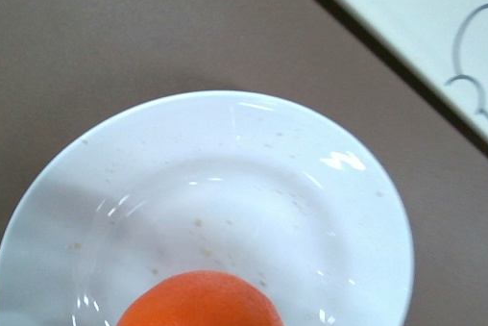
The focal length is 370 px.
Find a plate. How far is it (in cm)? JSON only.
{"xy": [237, 183], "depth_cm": 19.6}
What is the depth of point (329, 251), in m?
0.21
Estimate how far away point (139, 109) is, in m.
0.16
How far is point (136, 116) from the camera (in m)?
0.16
